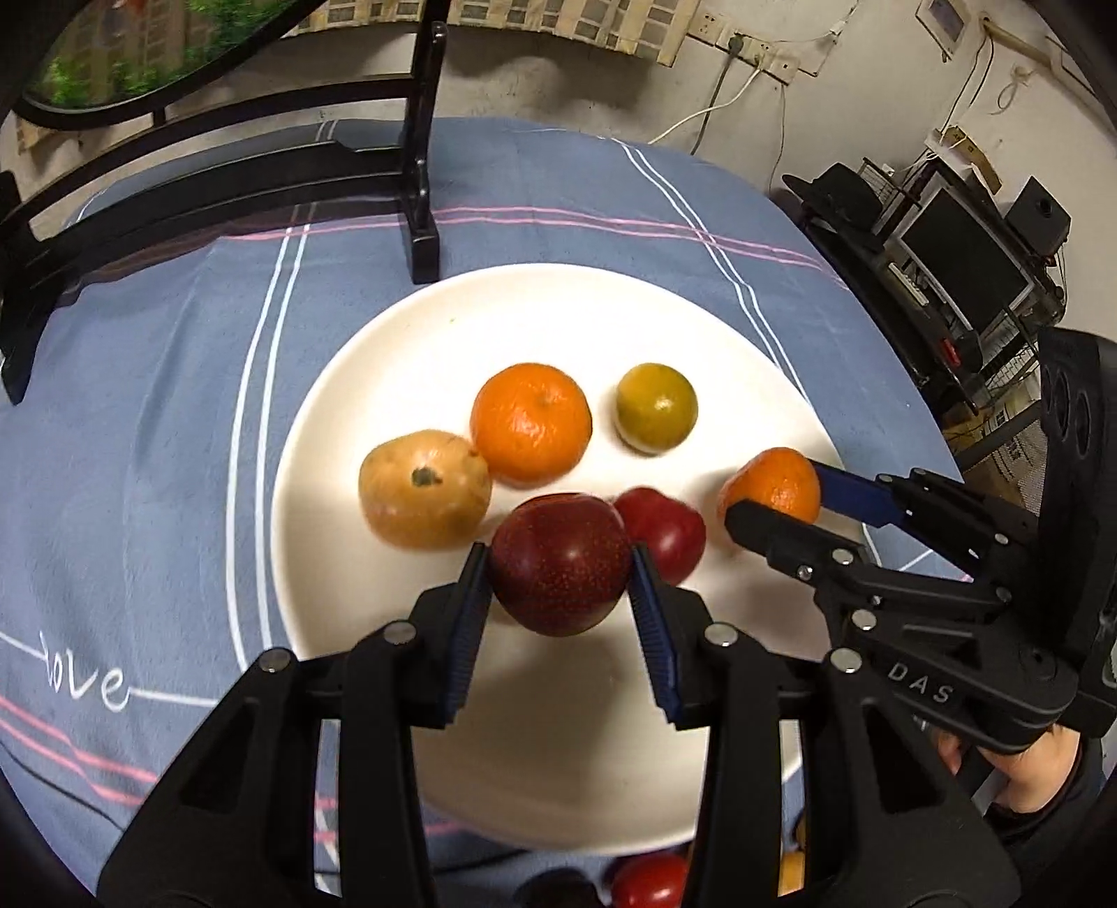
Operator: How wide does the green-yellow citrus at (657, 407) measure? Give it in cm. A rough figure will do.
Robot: 4 centimeters.
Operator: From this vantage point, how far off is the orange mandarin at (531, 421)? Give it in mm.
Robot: 146 millimeters.
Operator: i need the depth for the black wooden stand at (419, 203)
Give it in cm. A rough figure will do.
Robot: 21 centimeters.
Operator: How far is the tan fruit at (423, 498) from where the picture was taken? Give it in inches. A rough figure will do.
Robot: 5 inches.
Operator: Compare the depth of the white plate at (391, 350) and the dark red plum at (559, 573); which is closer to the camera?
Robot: The dark red plum.
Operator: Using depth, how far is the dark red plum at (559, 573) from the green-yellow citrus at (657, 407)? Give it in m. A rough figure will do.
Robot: 0.09 meters.
